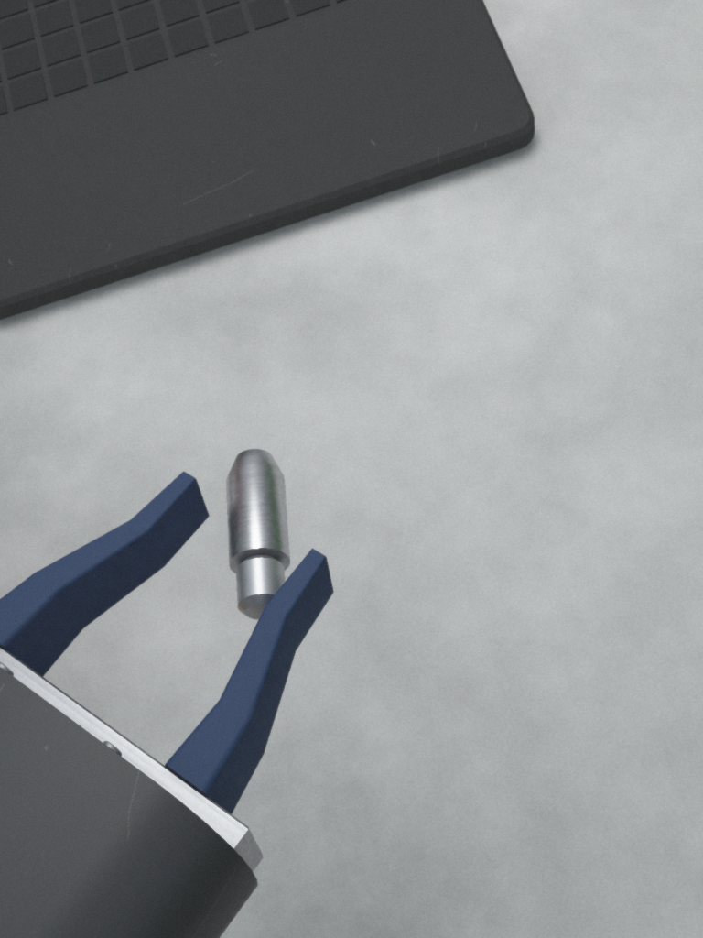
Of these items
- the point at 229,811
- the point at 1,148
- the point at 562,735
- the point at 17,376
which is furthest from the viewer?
the point at 1,148

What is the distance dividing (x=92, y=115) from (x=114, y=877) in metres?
0.38

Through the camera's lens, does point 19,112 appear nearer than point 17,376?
No

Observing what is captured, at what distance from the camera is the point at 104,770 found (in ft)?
0.83

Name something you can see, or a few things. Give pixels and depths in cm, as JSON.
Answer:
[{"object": "plug", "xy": [256, 528], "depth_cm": 30.4}]

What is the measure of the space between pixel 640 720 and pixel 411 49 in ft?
0.97

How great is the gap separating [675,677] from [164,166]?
295 millimetres

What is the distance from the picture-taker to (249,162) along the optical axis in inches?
19.81

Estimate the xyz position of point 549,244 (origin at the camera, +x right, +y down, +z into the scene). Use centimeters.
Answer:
(7.9, -9.0, 47.8)

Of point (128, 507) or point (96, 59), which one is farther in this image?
point (96, 59)

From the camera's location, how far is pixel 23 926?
0.24m

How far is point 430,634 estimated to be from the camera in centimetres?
42.2

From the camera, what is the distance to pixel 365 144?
1.632 feet

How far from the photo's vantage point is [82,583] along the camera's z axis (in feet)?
0.98

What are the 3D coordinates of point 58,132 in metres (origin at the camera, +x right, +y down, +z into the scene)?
(-0.129, -0.148, 0.526)

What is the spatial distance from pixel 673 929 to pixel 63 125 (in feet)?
1.32

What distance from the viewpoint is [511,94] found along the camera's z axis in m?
0.50

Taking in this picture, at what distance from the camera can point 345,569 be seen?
0.44 m
